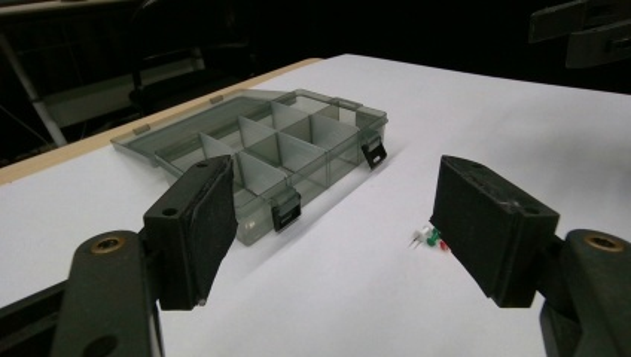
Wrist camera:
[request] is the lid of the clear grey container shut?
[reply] No, the lid is open.
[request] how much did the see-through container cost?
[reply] Can't tell the price from a photo.
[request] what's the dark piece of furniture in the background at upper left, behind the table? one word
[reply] Chair
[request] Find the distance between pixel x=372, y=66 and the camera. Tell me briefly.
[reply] Looks like 0.614 meters.
